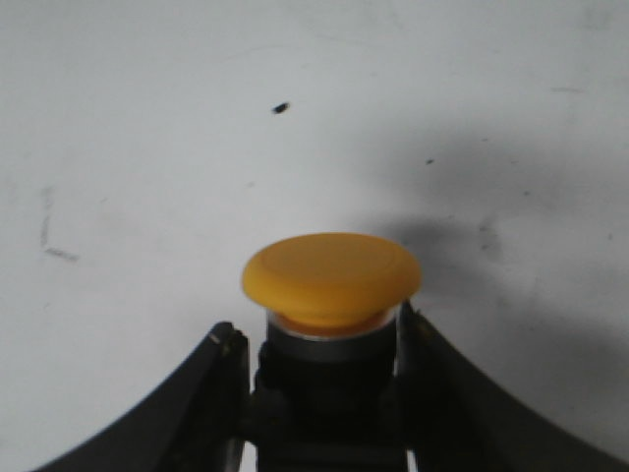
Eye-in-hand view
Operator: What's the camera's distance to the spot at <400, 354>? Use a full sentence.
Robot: From the lens, the spot at <400, 354> is about 10.9 centimetres away.
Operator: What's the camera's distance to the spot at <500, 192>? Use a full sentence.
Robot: From the lens, the spot at <500, 192> is about 16.5 centimetres away.
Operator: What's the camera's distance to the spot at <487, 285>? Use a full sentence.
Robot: From the lens, the spot at <487, 285> is about 16.9 centimetres away.
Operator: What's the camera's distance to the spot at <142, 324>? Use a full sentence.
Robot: From the lens, the spot at <142, 324> is about 20.5 centimetres away.
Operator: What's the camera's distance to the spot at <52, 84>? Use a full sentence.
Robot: From the lens, the spot at <52, 84> is about 20.9 centimetres away.
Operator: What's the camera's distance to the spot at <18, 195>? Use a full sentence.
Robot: From the lens, the spot at <18, 195> is about 21.7 centimetres away.
